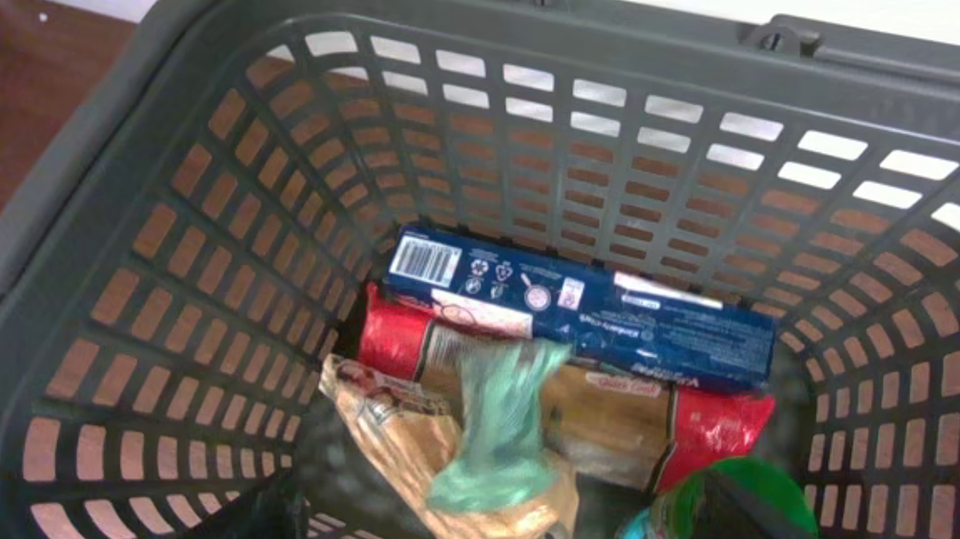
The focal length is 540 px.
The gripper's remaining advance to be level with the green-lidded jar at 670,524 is 14.6 cm.
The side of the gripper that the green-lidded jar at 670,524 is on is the right.
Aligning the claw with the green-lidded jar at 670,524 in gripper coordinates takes 9.2 cm to the right and 16.5 cm down.
